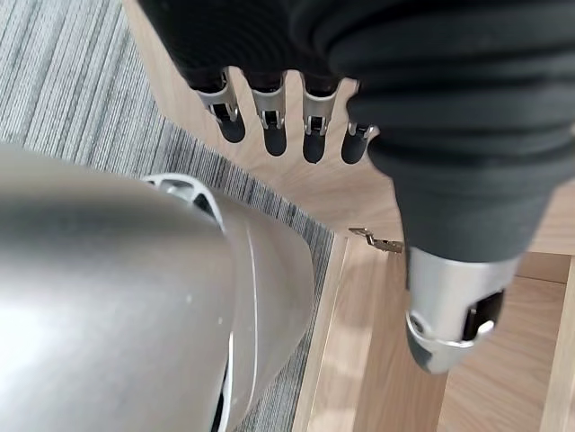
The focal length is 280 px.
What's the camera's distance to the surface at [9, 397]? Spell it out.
Five centimetres.

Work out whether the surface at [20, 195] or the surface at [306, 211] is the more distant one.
The surface at [306, 211].

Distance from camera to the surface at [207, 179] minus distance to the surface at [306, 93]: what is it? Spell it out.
Forty-two centimetres.

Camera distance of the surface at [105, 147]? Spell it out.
Fifty centimetres.

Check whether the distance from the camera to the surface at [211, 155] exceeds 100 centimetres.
No.

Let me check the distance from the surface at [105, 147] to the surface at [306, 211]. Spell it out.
Thirty-eight centimetres.

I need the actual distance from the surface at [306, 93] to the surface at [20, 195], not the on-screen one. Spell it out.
Twelve centimetres.

